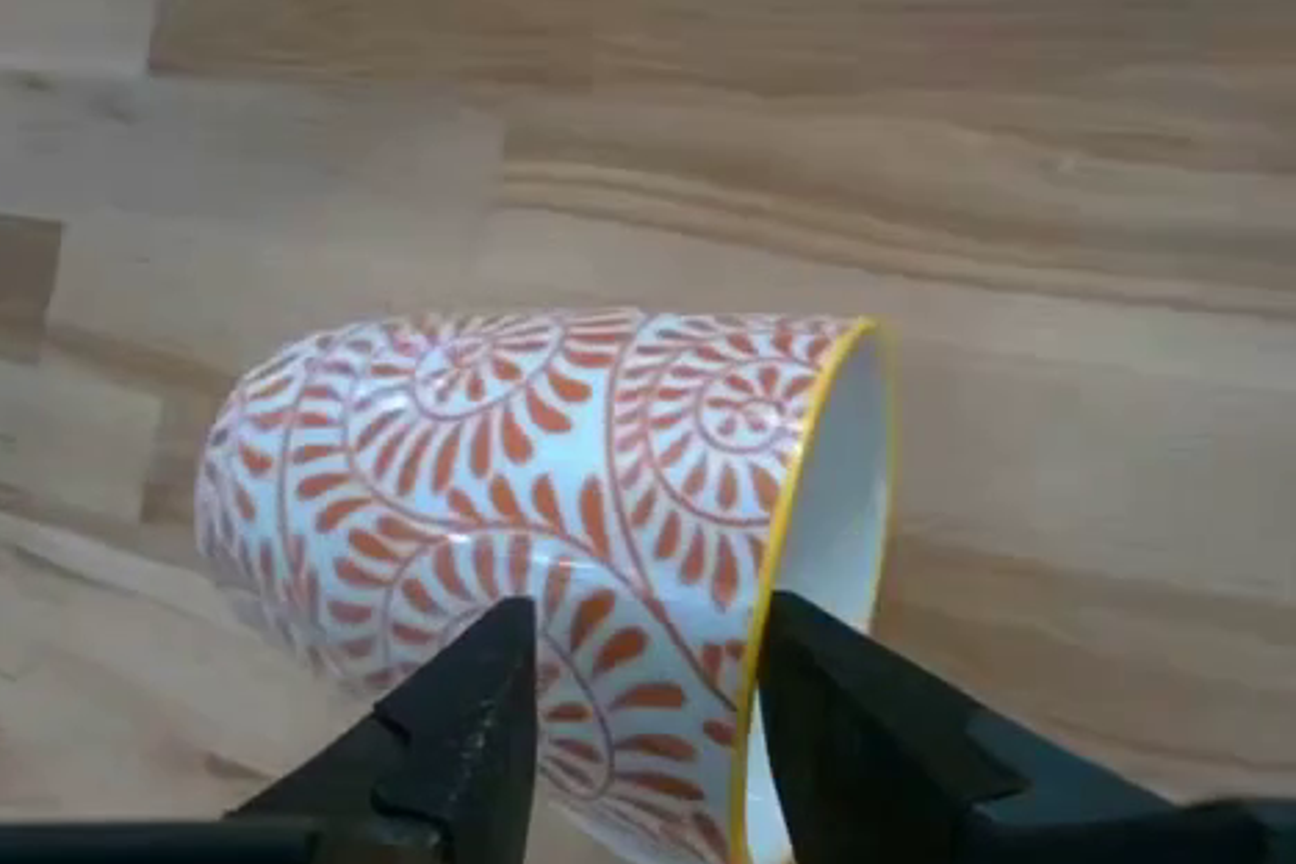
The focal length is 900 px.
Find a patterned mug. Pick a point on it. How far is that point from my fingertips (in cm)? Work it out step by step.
Where the fingertips would meet: at (652, 634), depth: about 10.9 cm
Patterned mug: at (613, 463), depth: about 11.1 cm
Forward = object depth - fingertip depth = 11.1 - 10.9 = 0.2 cm
Right of the fingertips: about -0.5 cm
Down from the fingertips: about -2.1 cm
Straight-line distance = sqrt(forward^2 + right^2 + down^2) = sqrt(0.2^2 + (-0.5)^2 + (-2.1)^2) = 2.2 cm
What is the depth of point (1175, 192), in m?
0.164
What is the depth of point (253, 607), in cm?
14.4
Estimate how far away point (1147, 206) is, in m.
0.166
